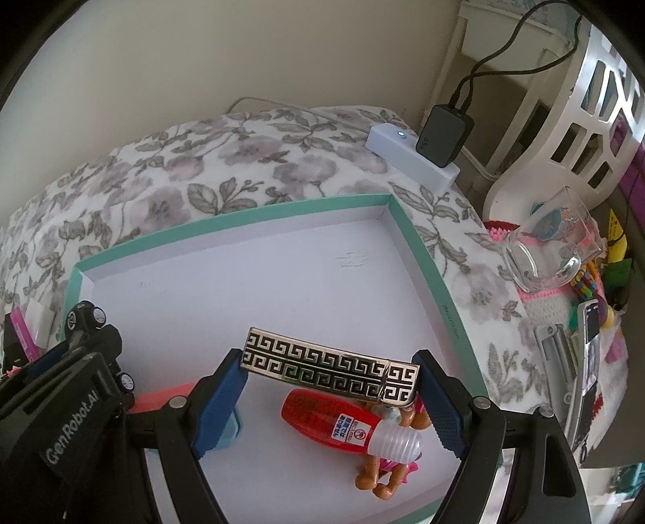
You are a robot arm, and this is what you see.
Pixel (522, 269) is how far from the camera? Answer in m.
Around 0.227 m.
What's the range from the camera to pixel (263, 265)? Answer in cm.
Around 18.5 cm.
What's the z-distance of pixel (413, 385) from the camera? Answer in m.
Around 0.099 m.
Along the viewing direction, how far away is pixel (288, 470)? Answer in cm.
Around 12.1 cm.
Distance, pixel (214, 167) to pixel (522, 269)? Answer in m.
Around 0.376 m.
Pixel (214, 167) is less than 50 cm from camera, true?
Yes.
